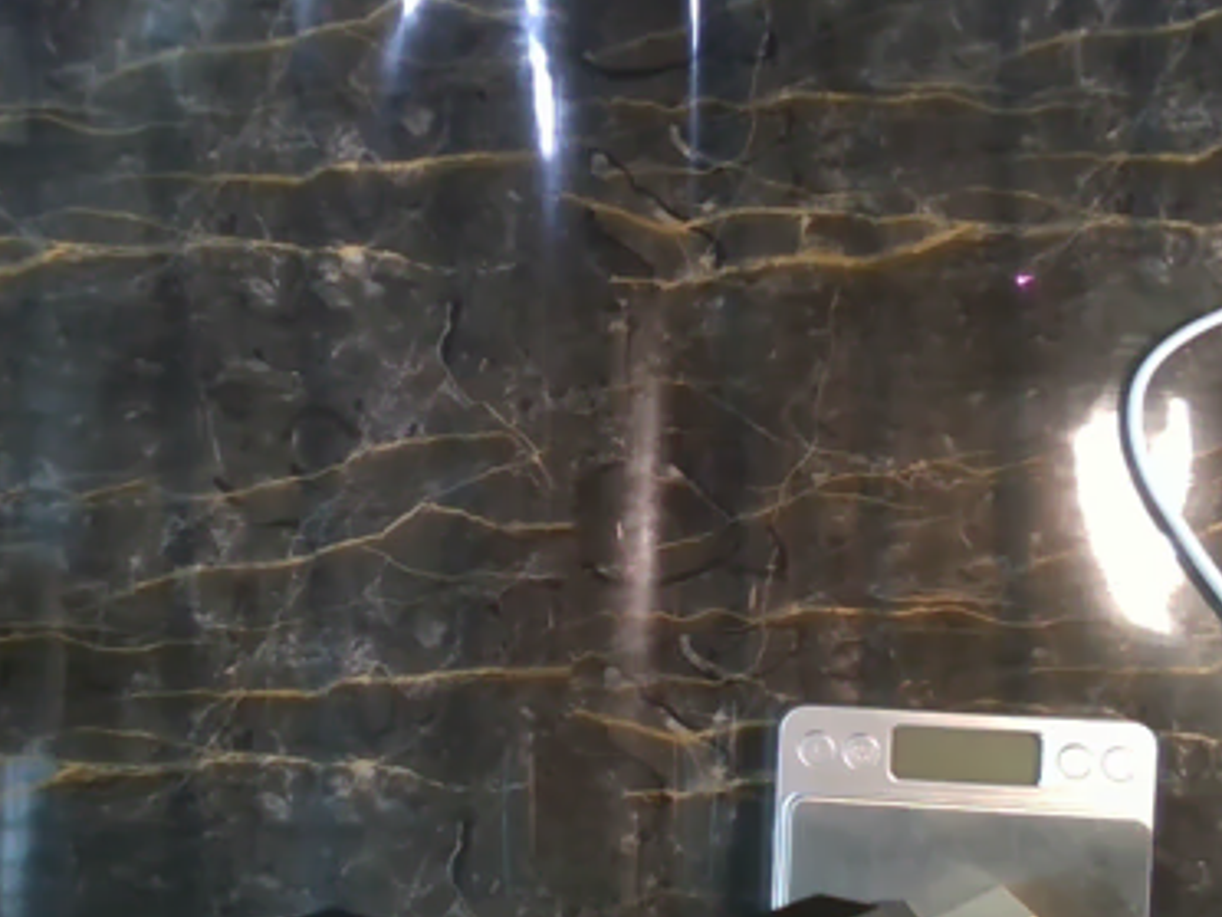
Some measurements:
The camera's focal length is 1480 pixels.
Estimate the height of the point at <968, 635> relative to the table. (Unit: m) 0.000 m
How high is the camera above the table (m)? 0.421 m
